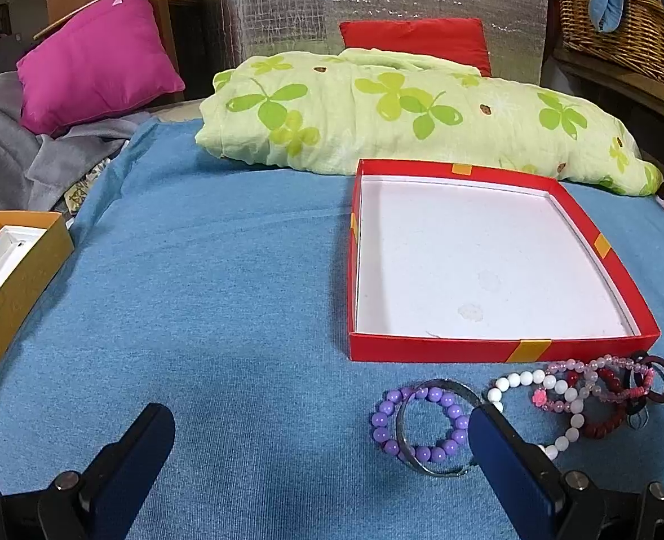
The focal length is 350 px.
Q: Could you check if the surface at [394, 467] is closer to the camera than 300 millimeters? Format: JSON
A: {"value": true}
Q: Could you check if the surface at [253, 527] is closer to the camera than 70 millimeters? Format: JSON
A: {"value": false}
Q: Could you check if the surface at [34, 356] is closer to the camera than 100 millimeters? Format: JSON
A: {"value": false}
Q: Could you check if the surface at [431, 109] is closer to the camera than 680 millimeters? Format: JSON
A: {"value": true}
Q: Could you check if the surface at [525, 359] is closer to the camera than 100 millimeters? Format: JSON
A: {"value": false}
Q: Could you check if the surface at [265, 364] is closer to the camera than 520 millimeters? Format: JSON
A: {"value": true}
